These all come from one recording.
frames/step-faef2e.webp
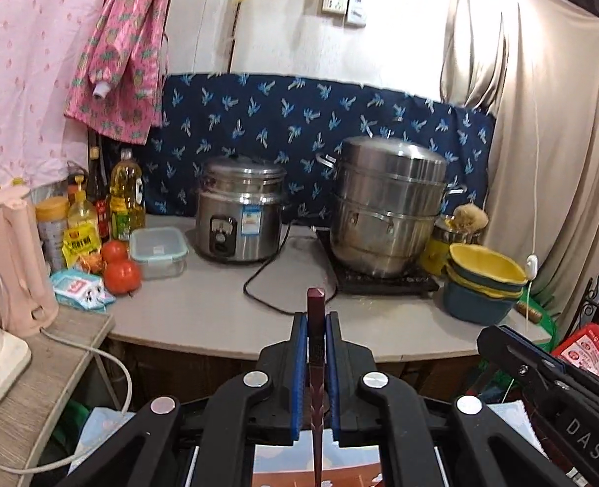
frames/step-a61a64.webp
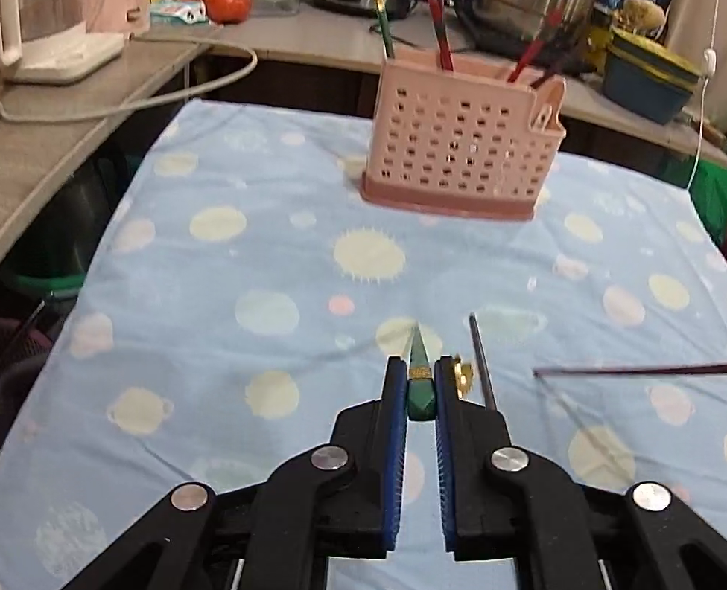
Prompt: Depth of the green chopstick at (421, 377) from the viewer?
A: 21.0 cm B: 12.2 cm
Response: B

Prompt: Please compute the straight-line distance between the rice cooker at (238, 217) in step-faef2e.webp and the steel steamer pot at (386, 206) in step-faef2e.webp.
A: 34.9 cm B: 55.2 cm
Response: A

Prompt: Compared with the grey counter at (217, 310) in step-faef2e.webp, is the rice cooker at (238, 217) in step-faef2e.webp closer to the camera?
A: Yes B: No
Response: B

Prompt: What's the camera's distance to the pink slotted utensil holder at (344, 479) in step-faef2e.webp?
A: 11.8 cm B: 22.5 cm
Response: B

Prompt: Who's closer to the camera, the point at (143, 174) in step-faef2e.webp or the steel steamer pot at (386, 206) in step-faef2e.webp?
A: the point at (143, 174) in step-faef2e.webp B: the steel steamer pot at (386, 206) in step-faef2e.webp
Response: B

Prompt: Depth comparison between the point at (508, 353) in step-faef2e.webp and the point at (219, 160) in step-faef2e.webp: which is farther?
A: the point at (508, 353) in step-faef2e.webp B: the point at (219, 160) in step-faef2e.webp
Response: B

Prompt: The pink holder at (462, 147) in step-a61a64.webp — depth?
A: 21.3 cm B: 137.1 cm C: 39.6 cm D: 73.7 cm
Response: C

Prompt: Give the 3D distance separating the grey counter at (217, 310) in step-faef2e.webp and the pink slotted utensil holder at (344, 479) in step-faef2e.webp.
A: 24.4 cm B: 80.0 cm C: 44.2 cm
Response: C

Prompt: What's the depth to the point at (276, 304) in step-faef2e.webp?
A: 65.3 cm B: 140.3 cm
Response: A

